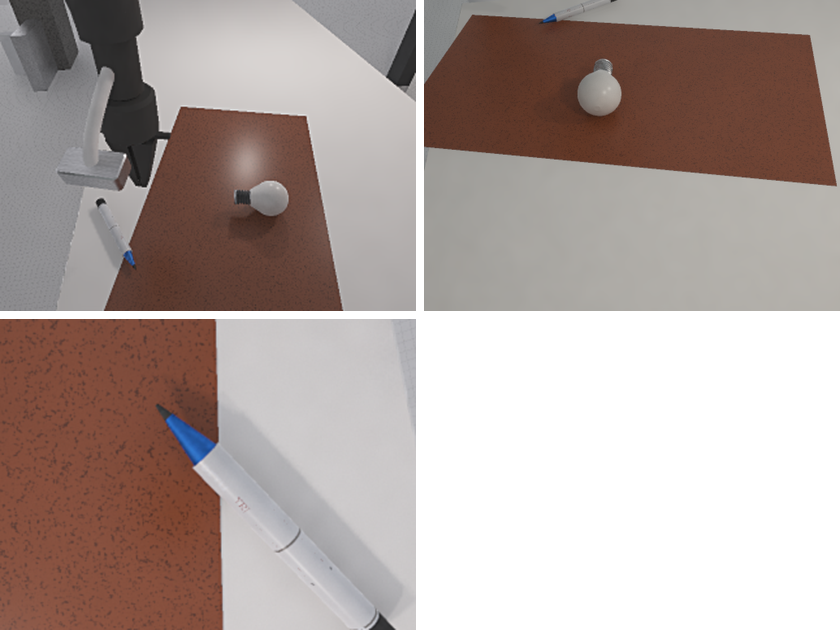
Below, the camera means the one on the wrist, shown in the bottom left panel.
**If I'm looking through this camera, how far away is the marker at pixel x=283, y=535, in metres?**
I'd estimate 0.17 metres.

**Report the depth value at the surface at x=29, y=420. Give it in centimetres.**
18 centimetres from the camera.

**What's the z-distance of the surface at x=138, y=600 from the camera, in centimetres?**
About 19 centimetres.

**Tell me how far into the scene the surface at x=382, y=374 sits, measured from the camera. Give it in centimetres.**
Estimated at 18 centimetres.

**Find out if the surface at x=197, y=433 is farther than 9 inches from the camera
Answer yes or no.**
No.

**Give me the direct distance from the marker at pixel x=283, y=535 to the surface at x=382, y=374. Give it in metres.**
Somewhere around 0.08 metres.

